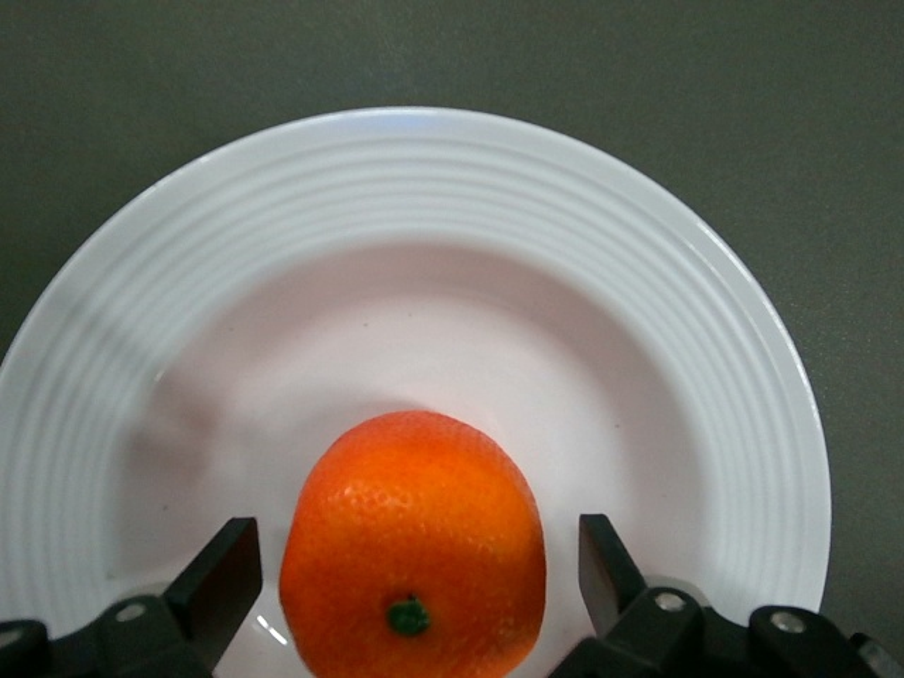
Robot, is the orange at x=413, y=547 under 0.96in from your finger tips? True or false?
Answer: False
